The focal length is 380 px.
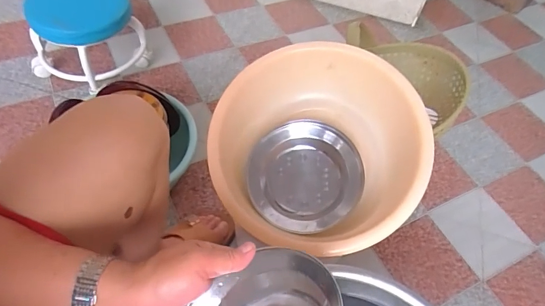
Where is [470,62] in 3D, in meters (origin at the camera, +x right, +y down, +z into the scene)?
(0.670, -0.307, 1.279)

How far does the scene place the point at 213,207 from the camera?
90.0 cm

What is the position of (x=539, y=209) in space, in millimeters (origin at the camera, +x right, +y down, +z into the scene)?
(687, 146, 975)

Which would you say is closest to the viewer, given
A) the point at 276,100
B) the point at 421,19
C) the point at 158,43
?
the point at 276,100

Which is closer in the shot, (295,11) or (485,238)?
(485,238)

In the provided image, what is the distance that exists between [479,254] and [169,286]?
0.803 m

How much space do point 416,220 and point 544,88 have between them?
71.6 cm

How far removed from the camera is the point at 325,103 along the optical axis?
2.269ft

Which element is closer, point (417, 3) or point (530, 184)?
point (530, 184)

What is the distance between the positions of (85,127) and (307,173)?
37.0cm

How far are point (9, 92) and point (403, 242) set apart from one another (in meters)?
1.130

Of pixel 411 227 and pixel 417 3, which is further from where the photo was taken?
pixel 417 3

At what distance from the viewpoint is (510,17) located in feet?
4.694

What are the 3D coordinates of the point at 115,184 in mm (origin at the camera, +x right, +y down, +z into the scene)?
(-170, 35, 410)

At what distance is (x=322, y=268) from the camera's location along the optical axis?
0.430 m

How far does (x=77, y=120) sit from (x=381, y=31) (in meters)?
1.188

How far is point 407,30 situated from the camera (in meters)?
1.359

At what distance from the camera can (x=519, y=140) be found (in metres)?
1.104

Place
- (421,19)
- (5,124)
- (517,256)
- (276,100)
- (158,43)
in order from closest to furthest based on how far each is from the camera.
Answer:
(276,100)
(517,256)
(5,124)
(158,43)
(421,19)

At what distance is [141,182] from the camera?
0.430 meters

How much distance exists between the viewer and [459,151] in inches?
41.41

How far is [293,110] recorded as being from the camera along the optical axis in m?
0.703

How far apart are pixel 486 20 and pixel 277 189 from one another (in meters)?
1.228
